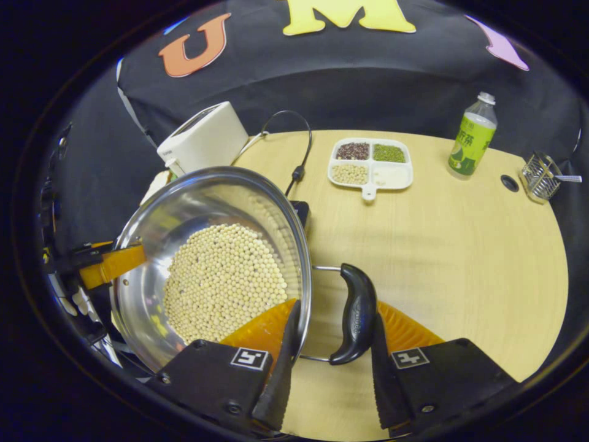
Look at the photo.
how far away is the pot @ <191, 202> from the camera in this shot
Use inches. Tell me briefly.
Relative to the camera, the pot @ <191, 202> sits at a depth of 9.2 in.

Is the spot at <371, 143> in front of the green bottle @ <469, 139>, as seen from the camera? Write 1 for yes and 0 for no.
0

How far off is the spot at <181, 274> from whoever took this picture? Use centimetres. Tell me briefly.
Measured from the camera, the spot at <181, 274> is 22.9 cm away.

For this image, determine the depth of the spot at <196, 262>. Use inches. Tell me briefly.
The spot at <196, 262> is at a depth of 9.2 in.

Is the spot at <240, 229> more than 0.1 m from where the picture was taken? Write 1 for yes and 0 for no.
1

